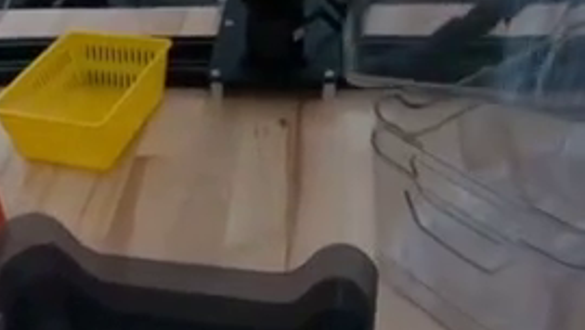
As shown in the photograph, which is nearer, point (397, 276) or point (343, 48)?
point (397, 276)

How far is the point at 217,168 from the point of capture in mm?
605

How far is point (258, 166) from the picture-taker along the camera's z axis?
0.608 metres

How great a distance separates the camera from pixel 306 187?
586mm

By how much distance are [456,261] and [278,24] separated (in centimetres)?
30.5

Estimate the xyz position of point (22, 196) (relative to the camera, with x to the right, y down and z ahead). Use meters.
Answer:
(-0.228, 0.025, 0.572)

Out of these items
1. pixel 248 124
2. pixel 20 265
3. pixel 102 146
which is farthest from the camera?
pixel 248 124

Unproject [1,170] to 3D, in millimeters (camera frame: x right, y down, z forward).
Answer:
(-261, 3, 604)

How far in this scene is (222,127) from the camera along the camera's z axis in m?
0.659

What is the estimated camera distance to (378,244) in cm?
52.9

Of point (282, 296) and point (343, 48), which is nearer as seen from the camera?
point (282, 296)

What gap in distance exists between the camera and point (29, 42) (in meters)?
0.788

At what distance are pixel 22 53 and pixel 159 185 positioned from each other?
0.986 feet

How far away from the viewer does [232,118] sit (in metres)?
0.670

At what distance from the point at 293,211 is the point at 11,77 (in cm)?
36.4

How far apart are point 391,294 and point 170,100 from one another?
0.318 meters

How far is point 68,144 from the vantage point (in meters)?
0.593

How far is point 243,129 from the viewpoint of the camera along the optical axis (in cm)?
65.6

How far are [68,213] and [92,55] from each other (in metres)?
0.227

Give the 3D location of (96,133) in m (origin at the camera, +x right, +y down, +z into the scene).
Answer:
(-0.164, -0.027, 0.579)

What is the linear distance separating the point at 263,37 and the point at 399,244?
0.272 meters

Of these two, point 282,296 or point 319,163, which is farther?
point 319,163

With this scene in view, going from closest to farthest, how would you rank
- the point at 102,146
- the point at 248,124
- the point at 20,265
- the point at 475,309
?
the point at 20,265, the point at 475,309, the point at 102,146, the point at 248,124
